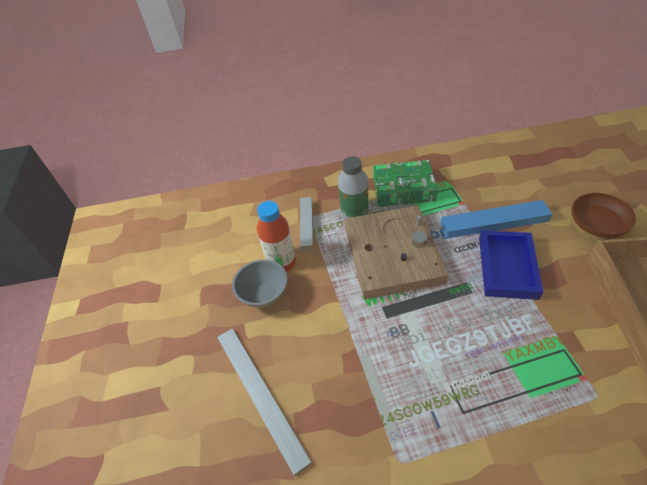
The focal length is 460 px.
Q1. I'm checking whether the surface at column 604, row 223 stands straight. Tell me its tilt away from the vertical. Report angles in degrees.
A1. 90 deg

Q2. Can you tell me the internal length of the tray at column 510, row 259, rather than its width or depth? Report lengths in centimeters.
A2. 9.4 cm

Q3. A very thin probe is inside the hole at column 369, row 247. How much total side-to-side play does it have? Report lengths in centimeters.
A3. 1.5 cm

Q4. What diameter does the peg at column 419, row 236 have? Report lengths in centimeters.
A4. 2.3 cm

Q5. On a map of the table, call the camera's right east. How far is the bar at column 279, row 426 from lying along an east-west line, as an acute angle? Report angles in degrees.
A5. 57 deg

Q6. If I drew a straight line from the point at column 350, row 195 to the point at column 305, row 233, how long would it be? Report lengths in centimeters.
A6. 9.8 cm

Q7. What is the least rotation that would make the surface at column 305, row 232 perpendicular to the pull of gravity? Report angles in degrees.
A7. 0 deg

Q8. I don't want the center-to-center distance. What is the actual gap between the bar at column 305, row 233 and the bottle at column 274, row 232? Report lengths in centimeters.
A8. 1.2 cm

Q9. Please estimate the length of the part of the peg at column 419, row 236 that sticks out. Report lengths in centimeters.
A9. 1.4 cm

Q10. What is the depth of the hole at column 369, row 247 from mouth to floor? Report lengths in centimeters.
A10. 1.7 cm

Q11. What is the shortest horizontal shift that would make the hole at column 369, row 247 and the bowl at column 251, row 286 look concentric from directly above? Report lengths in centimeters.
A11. 17.8 cm

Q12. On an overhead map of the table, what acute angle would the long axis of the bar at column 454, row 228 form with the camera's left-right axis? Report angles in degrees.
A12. 8 deg

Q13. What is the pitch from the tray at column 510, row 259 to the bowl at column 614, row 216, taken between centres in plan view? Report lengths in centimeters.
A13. 18.1 cm

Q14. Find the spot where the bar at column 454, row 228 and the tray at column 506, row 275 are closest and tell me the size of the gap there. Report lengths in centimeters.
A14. 1.1 cm

